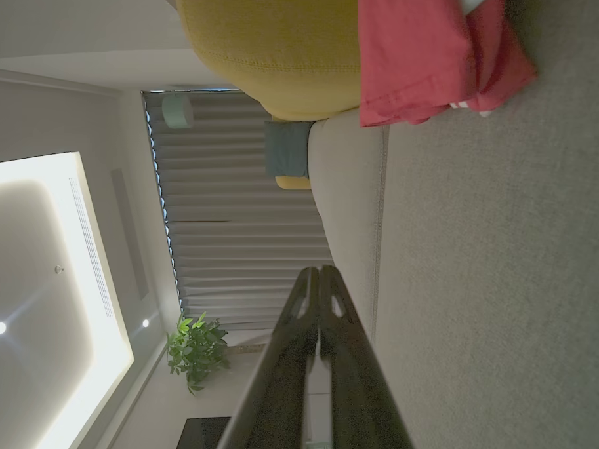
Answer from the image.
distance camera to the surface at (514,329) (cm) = 15.6
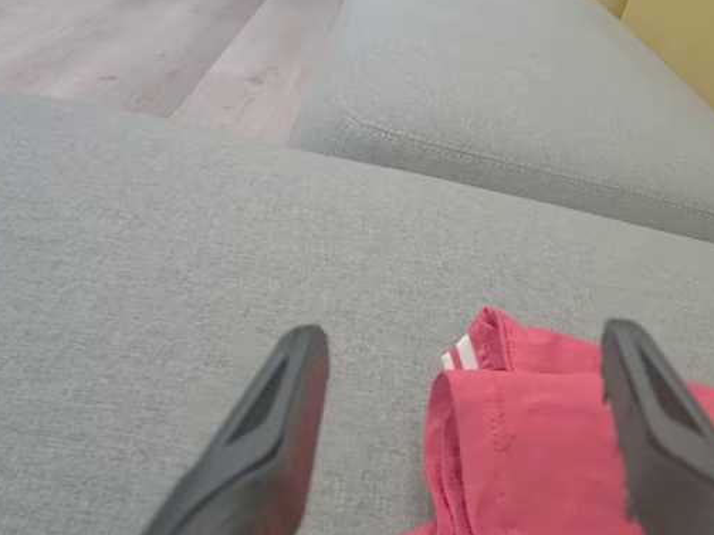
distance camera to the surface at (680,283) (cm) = 39.6
